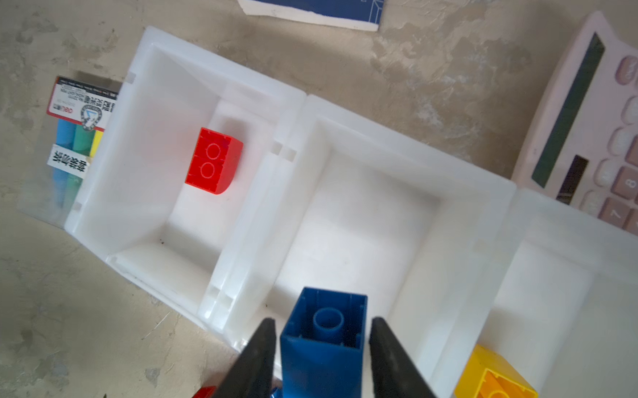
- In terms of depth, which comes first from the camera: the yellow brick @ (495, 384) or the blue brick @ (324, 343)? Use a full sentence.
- Of the yellow brick @ (495, 384) and the blue brick @ (324, 343), the lower depth value goes to the blue brick.
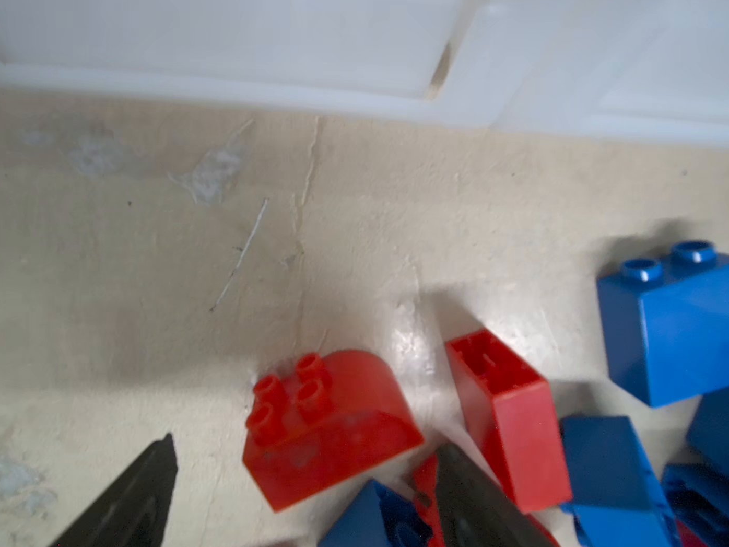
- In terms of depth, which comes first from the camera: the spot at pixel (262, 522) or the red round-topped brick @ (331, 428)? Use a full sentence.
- Of the spot at pixel (262, 522) and the red round-topped brick @ (331, 428), the lower depth value goes to the red round-topped brick @ (331, 428).
